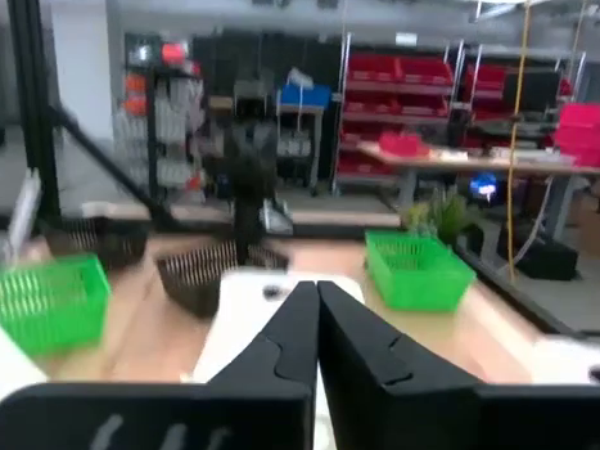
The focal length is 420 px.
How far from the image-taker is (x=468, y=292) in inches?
23.87

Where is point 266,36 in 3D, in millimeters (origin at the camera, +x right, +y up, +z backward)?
(-330, 1829, -4045)

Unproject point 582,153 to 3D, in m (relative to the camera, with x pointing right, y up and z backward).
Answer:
(1.677, 0.424, -2.581)

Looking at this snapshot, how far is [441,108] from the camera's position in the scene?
13.211 feet

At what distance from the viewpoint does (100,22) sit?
4.038m

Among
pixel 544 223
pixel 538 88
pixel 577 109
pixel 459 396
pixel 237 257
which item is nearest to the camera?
pixel 459 396

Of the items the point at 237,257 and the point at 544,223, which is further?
the point at 544,223

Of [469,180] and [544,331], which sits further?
[469,180]

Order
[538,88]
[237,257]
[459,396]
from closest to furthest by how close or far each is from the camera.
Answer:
[459,396] → [237,257] → [538,88]

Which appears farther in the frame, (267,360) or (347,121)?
(347,121)

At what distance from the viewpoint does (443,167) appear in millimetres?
2520

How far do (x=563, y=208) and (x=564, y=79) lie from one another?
2.139m

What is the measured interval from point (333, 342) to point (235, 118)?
1.772 feet

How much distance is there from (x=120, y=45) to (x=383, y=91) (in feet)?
8.673

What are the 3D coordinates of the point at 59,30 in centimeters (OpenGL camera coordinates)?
(-240.9, 195.2, -401.8)

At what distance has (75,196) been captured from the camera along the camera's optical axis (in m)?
3.362

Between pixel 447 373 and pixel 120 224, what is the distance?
67.5 cm

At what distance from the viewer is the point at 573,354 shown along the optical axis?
34.3 cm

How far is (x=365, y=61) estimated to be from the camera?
3891mm

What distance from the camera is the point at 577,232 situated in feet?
11.378

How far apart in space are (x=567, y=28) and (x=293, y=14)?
2754mm

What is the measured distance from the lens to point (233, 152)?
1.829 ft

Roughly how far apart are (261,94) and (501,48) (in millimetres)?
4361
